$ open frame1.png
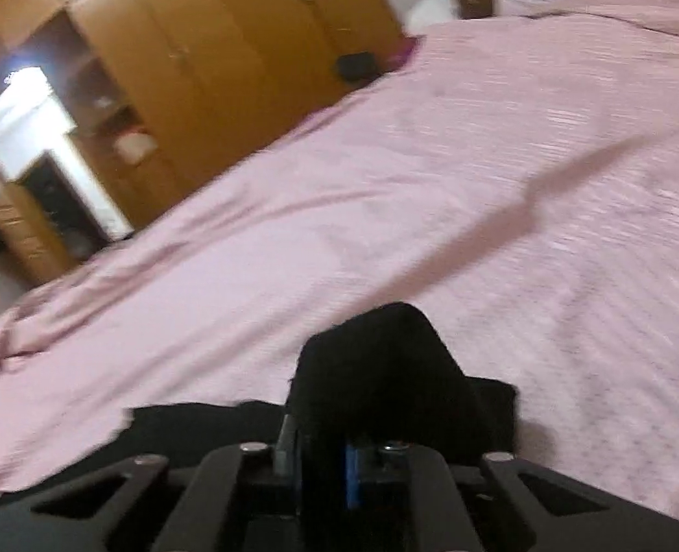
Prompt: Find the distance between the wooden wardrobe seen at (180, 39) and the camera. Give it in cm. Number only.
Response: 251.6

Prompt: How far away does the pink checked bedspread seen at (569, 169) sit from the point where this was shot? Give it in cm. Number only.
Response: 39.6

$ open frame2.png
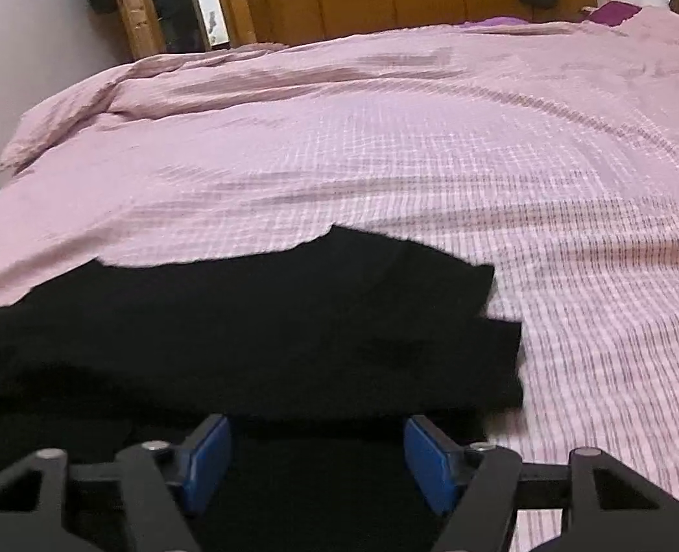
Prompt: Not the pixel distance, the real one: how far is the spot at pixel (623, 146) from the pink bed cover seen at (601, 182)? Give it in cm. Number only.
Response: 13.7

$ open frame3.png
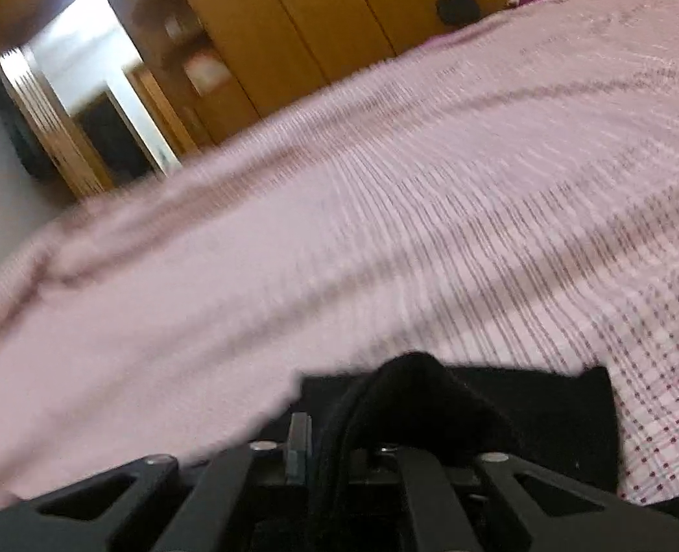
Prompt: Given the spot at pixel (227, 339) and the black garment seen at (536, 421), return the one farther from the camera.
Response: spot at pixel (227, 339)

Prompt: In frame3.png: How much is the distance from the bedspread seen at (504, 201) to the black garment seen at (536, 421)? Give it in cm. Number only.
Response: 18.2

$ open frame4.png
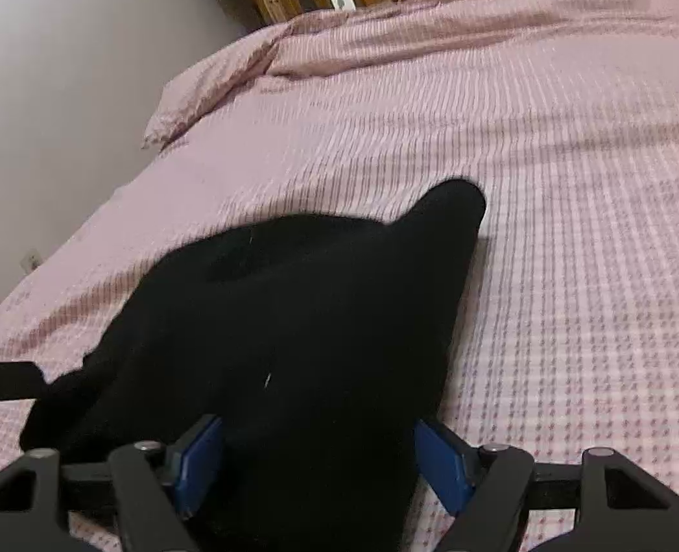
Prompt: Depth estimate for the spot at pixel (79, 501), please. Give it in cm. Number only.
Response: 7.5

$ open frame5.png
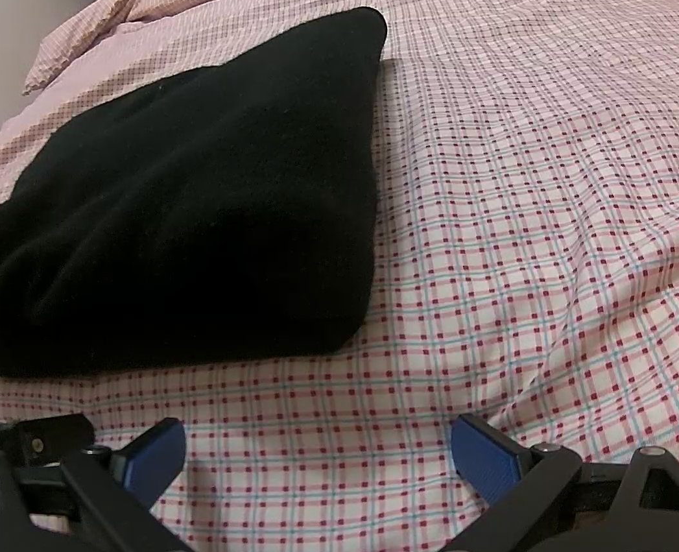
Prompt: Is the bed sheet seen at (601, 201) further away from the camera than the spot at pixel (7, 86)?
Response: no

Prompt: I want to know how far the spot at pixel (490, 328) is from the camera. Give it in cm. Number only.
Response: 14.5

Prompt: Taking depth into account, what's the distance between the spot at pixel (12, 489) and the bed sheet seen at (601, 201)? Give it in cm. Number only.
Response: 19.8

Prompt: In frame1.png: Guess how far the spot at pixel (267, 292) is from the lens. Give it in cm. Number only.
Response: 53.6

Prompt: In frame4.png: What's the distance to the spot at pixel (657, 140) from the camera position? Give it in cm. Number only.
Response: 31.0

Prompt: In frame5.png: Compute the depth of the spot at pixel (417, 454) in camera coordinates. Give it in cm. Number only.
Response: 13.2

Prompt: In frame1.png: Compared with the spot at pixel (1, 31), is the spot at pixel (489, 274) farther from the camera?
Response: no

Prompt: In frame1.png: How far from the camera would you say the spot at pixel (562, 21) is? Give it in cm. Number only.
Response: 74.5

